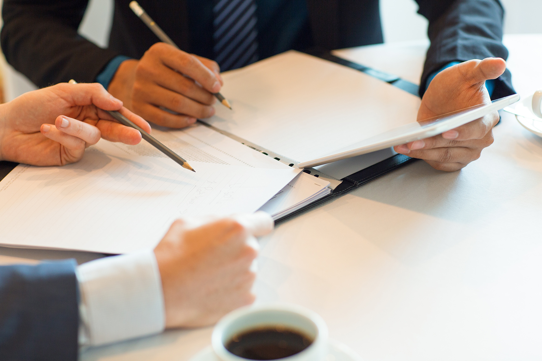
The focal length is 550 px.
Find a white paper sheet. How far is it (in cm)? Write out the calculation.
Pixel: (309, 106)
Endpoints: (216, 107), (418, 107)
Size in the image = 418 - 216 = 202 px
Physical size ~ 24.0 cm
Distance from the camera = focal length * physical size / size in the image = 550 * 24.0 / 202 = 65.3 cm
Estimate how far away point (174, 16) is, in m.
0.861
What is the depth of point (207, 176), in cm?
51.0
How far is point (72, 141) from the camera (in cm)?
51.5
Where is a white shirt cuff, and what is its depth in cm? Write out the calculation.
Pixel: (120, 299)
Endpoints: (87, 344), (153, 252)
Size in the image = sqrt((153 - 87)**2 + (344 - 252)**2) = 113 px
Physical size ~ 7.8 cm
Distance from the camera = focal length * physical size / size in the image = 550 * 7.8 / 113 = 38.0 cm
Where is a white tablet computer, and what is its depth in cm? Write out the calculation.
Pixel: (413, 131)
Endpoints: (299, 167), (518, 99)
Size in the image = sqrt((518 - 299)**2 + (167 - 99)**2) = 229 px
Physical size ~ 19.3 cm
Distance from the camera = focal length * physical size / size in the image = 550 * 19.3 / 229 = 46.4 cm
